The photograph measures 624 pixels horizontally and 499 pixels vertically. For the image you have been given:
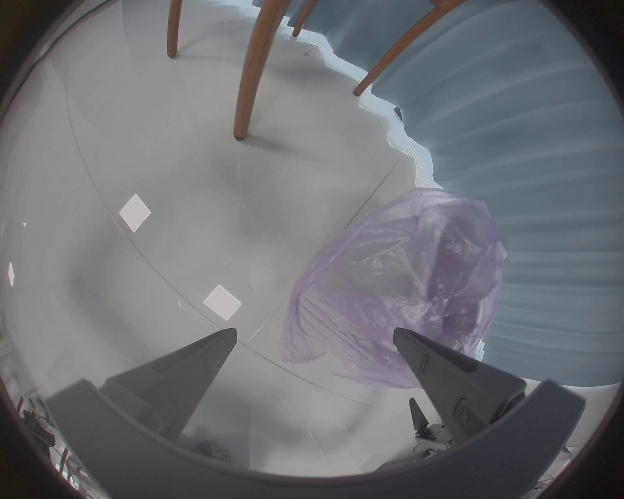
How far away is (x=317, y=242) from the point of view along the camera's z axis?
1.136 feet

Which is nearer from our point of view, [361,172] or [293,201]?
[293,201]

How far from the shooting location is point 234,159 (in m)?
0.279

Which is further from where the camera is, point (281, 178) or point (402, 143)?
point (402, 143)

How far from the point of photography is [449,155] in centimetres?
44.2

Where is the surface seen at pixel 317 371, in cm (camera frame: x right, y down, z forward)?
(1.4, 28.4, 34.0)

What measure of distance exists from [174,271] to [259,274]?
152 mm

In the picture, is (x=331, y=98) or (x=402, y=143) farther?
(x=402, y=143)

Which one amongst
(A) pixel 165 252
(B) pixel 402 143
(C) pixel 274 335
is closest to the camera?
(A) pixel 165 252

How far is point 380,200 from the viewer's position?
42.6cm

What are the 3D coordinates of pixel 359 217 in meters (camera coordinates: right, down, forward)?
(0.115, -0.079, 0.393)

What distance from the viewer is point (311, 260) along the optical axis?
1.115ft

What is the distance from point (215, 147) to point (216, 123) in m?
0.061

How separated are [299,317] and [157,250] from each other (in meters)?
0.292

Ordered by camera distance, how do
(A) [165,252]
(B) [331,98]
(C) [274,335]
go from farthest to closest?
(B) [331,98] → (C) [274,335] → (A) [165,252]

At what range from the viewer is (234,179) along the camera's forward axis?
281 mm

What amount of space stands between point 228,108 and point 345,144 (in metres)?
0.292

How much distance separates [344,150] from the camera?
15.06 inches

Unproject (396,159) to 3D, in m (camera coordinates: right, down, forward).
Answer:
(0.273, -0.294, 0.469)

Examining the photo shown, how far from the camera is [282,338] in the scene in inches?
12.24

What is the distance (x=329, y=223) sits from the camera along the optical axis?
0.360m

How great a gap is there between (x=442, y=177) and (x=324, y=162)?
46.3 centimetres
